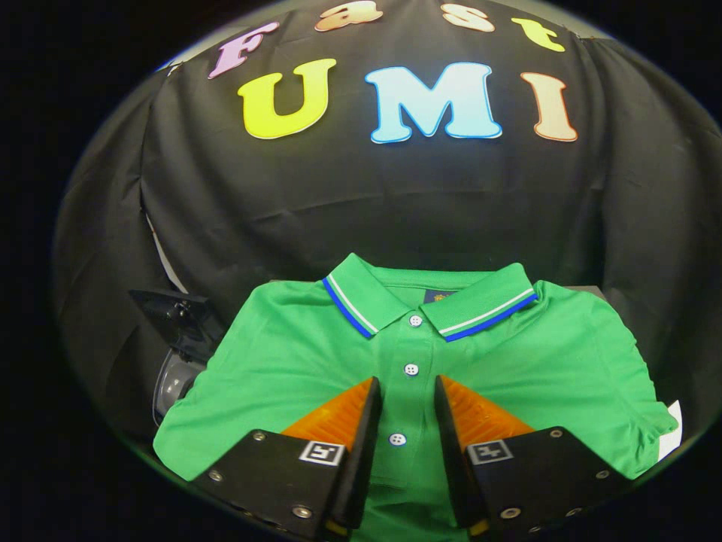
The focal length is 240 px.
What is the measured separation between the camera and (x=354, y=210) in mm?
704

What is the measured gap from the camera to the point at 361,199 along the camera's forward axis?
2.245ft

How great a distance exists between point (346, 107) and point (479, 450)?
0.774m

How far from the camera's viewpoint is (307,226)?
745mm

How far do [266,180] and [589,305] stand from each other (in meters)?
0.805

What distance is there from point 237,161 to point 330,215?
0.398m

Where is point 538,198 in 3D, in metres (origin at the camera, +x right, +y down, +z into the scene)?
(0.509, -0.258, 0.545)

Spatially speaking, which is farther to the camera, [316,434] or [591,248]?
[591,248]

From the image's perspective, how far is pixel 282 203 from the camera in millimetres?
708

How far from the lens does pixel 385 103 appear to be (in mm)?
505

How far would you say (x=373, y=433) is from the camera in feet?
0.279

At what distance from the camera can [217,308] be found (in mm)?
902

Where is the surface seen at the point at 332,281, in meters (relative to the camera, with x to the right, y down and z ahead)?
(-0.022, 0.009, 0.187)

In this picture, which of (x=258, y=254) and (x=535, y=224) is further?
(x=258, y=254)

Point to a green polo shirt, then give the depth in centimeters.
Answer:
(286, 361), 14.5 centimeters

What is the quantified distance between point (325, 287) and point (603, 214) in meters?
0.840

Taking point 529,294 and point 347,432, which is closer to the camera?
point 347,432

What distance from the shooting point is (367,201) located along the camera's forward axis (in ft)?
2.244
